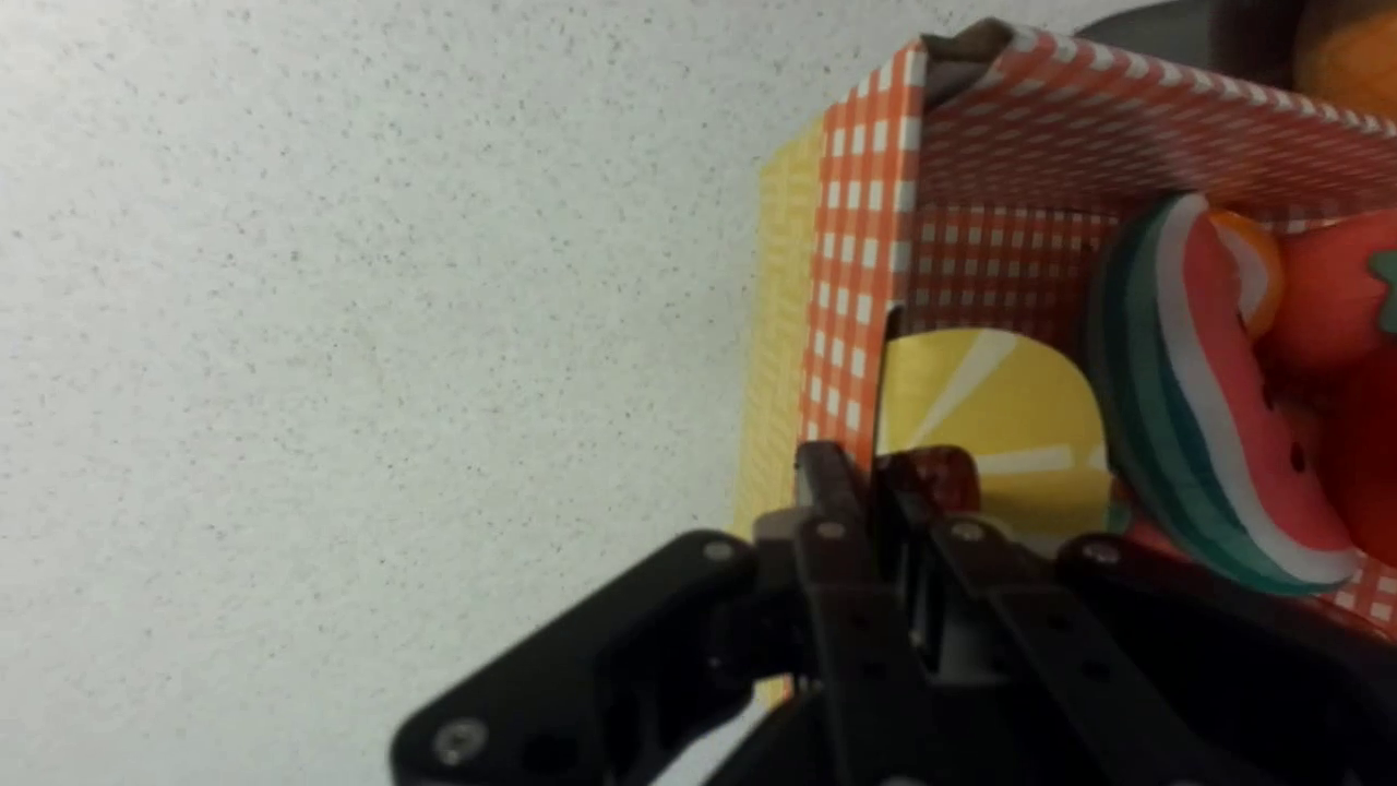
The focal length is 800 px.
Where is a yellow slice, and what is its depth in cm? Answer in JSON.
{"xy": [987, 394], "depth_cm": 15.0}
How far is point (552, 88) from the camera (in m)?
0.268
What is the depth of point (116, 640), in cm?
37.2
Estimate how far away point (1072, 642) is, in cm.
9.3
